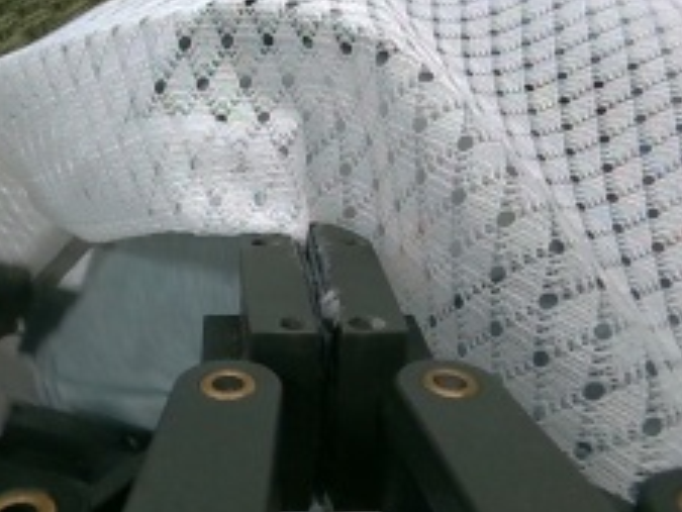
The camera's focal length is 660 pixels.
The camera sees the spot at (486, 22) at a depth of 15.5 cm.
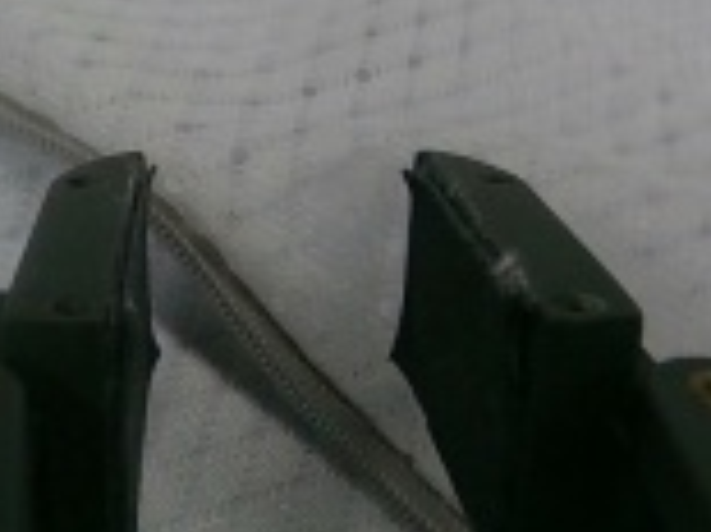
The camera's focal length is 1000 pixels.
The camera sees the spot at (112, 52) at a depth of 11.6 cm.
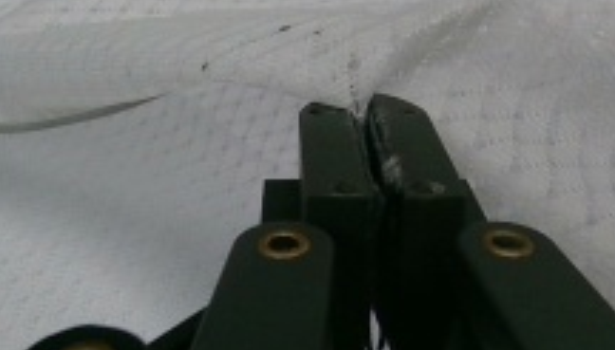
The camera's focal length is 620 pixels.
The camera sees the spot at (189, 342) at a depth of 6.8 cm.
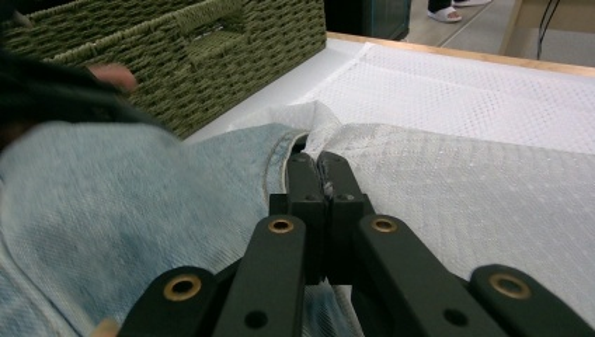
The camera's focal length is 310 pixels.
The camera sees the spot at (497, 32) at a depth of 181.0 cm.
